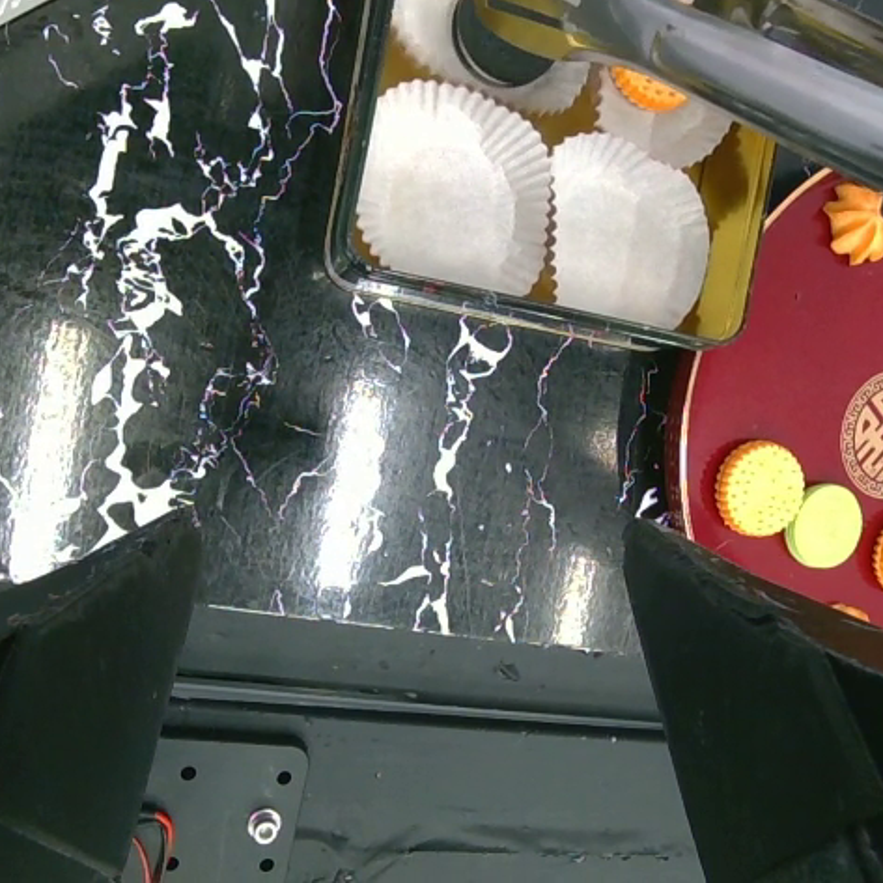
Operator: Fingertips to the paper cup seen at (631, 228): how far? Give it in cm.
Robot: 23.8
Operator: Say how far the tool tip is from the red plate seen at (876, 368). Give it in cm.
Robot: 34.7
